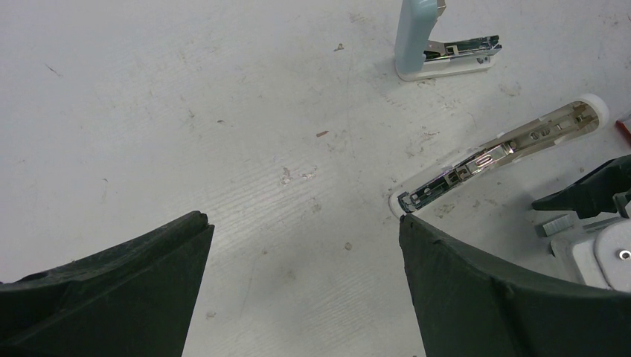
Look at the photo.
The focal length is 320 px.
- From where the camera sits, does the spot at [120, 259] lie nearer than the spot at [62, 238]? Write 1 for yes and 0 for no.
= 1
- From where the camera sits, does the spot at [561, 155] lie nearer than the spot at [456, 274]? Write 1 for yes and 0 for no.
= 0
- Camera distance of the spot at [50, 254]? Answer in inches.
= 10.9
- Distance of the spot at [342, 46] from the lens? Answer in inches.
= 12.9
